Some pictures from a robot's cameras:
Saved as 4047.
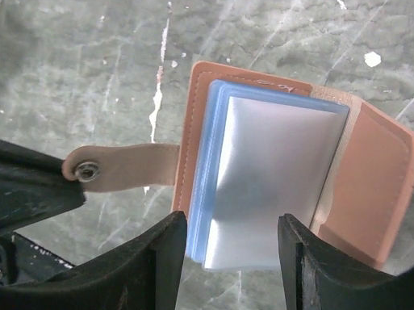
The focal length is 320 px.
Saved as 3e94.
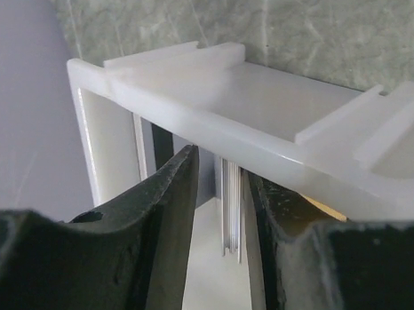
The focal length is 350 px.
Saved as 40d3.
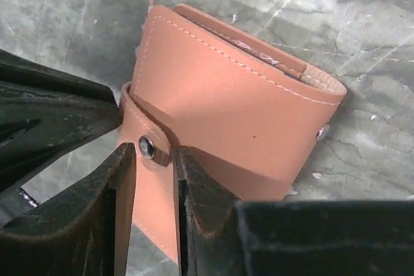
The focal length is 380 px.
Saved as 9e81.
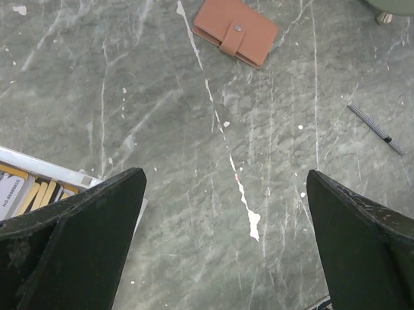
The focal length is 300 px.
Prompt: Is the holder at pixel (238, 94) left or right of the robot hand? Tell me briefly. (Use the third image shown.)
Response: Right, as far as I can tell.

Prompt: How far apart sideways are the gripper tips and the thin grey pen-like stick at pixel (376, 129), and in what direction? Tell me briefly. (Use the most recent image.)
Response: That's 8.6 inches to the right.

